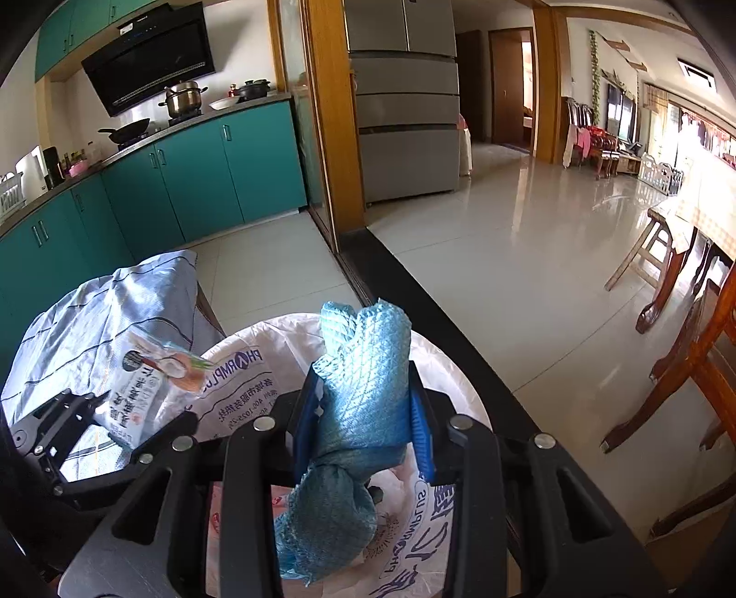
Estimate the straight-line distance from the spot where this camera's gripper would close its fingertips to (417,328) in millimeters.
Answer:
808

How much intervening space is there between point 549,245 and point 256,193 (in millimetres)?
1748

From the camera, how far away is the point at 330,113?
1.054 m

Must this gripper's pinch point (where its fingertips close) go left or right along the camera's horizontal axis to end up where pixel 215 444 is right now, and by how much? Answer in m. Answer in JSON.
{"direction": "left", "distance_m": 0.046}

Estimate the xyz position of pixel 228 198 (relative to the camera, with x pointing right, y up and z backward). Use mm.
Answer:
(-836, 615, -1521)

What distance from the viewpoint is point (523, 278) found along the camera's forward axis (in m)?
1.100

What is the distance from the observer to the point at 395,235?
4.707 feet

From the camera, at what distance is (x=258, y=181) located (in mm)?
1539

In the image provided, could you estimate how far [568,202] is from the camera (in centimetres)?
180.3

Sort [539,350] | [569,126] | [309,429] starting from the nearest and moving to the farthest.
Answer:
[309,429]
[539,350]
[569,126]

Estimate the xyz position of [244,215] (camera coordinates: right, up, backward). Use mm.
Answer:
(-763, 528, -1633)

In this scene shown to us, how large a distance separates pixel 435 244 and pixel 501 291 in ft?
1.411

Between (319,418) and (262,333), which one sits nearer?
(319,418)

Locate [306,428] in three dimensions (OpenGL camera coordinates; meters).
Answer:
(-0.018, -0.040, -0.080)

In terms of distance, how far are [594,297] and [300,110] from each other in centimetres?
173.4

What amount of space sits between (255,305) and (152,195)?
1.095 meters

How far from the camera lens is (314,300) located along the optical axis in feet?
3.568

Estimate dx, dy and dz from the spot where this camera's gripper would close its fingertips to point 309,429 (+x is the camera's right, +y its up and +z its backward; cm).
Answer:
(-1.9, -0.7, 4.4)

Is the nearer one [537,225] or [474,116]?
[537,225]

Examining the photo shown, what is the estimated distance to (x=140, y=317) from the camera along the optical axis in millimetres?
287

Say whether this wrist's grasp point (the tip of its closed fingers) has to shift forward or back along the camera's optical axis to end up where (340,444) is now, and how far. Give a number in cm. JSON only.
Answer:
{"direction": "back", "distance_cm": 4.3}

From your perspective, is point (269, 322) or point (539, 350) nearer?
point (269, 322)

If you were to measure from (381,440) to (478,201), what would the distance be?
77.99 inches

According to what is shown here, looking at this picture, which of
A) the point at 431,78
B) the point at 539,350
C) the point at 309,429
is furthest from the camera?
the point at 431,78

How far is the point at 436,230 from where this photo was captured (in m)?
1.449

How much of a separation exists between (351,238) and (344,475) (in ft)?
4.507

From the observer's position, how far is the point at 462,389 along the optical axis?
0.662 ft
